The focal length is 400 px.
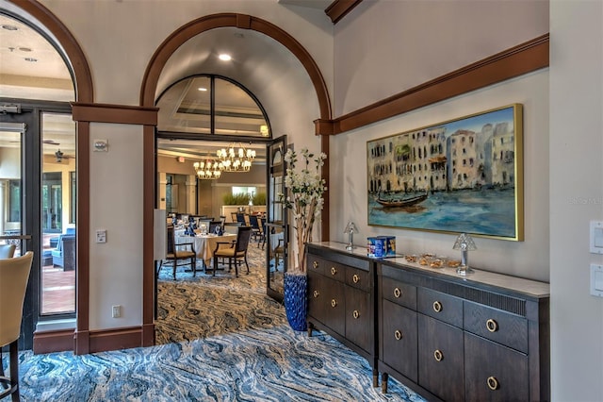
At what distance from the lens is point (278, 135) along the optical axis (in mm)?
5883

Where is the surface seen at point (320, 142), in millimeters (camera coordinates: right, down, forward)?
(238, -713, 4891)

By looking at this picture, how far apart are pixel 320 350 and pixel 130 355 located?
1.85 metres

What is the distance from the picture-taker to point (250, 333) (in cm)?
443

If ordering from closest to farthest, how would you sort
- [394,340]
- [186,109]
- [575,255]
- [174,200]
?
[575,255]
[394,340]
[186,109]
[174,200]

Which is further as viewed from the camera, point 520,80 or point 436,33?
point 436,33

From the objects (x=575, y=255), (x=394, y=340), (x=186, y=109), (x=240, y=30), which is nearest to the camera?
(x=575, y=255)

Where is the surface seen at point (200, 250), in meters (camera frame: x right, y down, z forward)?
(-1.99, 0.97, 7.80)

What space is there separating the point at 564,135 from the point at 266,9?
3848 millimetres

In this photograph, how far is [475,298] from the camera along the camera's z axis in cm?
229

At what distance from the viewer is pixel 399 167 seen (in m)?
3.63

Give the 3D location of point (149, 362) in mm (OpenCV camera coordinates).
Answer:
(-1400, 1486, 3654)

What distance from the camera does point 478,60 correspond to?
2.84 meters

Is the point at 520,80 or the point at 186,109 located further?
the point at 186,109

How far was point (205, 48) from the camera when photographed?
4.85 meters

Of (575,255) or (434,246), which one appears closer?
(575,255)

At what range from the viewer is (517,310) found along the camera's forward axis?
204cm

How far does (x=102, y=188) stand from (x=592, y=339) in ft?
13.0

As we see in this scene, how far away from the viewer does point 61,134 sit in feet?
13.7

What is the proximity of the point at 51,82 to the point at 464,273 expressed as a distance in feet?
14.2

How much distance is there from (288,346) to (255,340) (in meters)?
0.40

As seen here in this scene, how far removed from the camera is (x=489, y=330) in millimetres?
2189

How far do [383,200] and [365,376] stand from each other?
62.6 inches
